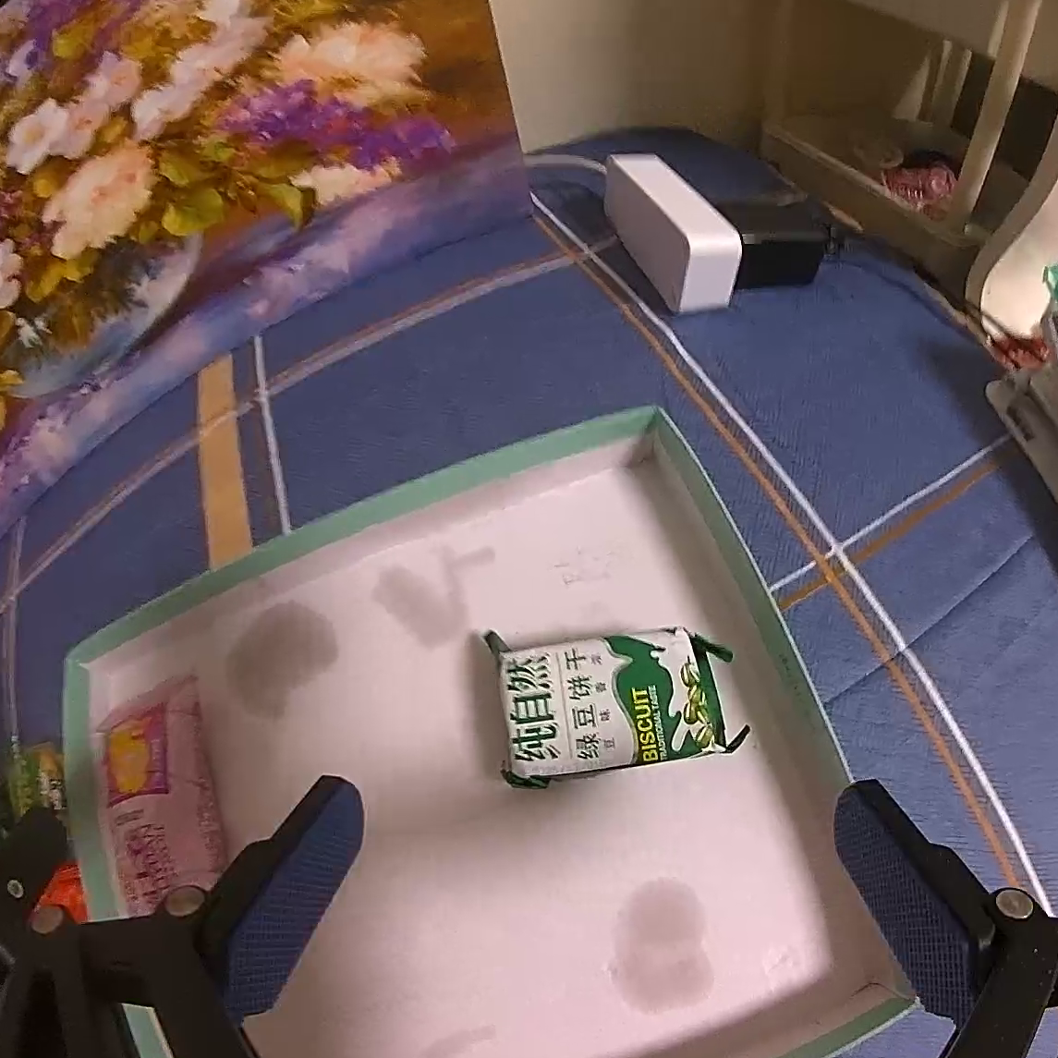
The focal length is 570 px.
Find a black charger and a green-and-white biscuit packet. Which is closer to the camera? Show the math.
Black charger: pixel (773, 237), depth ≈ 23.6 cm
Green-and-white biscuit packet: pixel (606, 707), depth ≈ 16.8 cm
Comparison: 16.8 < 23.6
Closer to the camera: green-and-white biscuit packet
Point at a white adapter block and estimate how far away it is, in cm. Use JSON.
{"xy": [676, 232], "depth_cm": 22.5}
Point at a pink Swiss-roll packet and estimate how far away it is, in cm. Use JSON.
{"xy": [153, 795], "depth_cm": 15.3}
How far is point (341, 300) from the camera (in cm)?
28.5
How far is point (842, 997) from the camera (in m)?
0.15
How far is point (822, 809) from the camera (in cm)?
17.2
